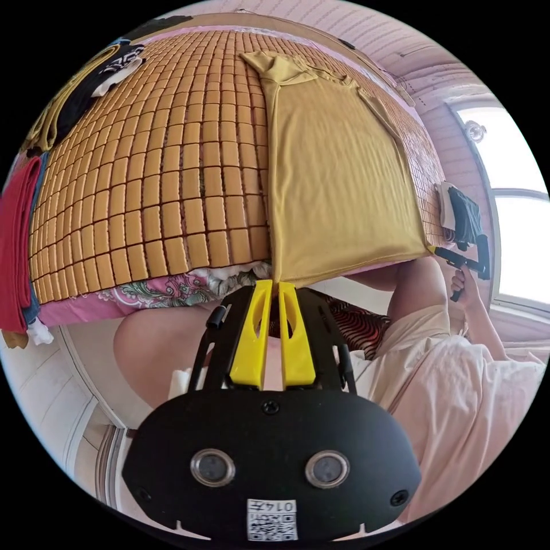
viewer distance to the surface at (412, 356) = 9.0in
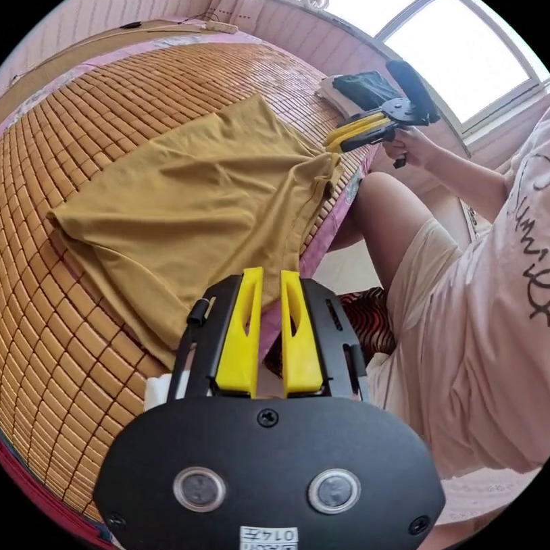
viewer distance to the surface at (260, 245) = 10.2in
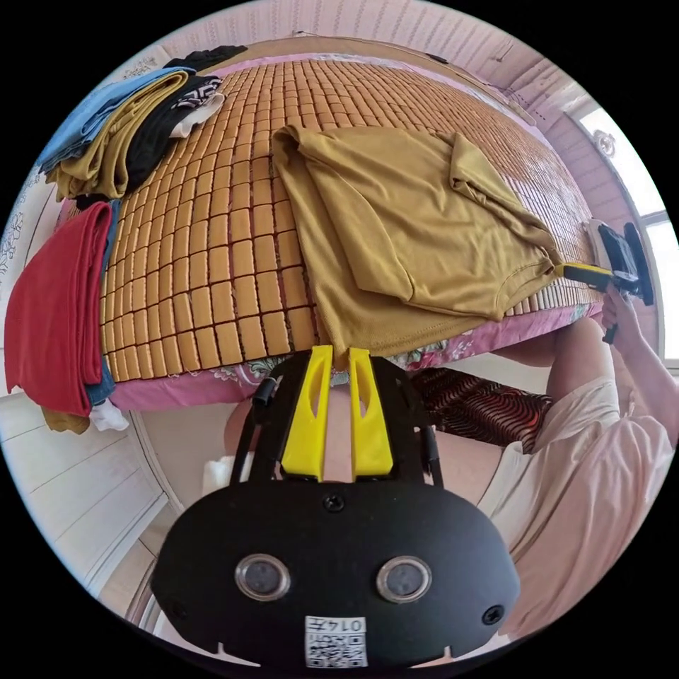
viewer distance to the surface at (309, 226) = 7.1in
